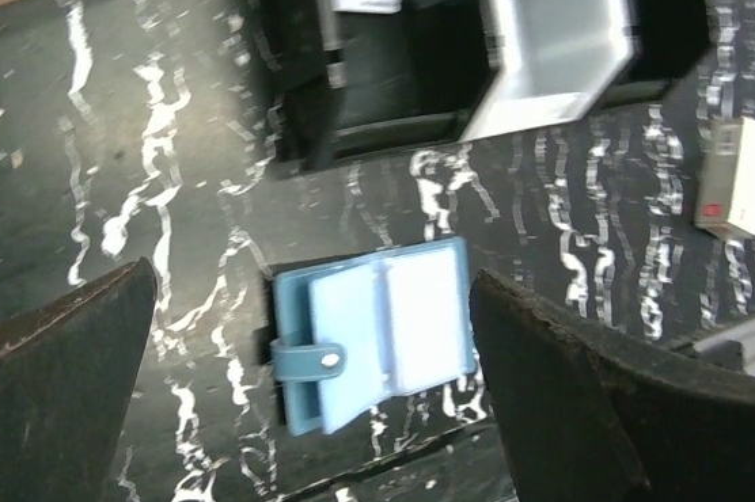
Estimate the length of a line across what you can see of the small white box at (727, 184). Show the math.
True size ≈ 12.1 cm
Edge pixels: (727, 120), (727, 238)
Size in the image = 238 - 120 = 118 px
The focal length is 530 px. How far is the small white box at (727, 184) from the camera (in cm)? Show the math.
Depth = focal length · true size / size in the image = 530 · 12.1 / 118 = 54.3 cm
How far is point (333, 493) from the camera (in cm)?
36.2
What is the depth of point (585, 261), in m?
0.468
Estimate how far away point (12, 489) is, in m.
0.081
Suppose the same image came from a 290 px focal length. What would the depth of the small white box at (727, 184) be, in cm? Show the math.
Depth = focal length · true size / size in the image = 290 · 12.1 / 118 = 29.7 cm
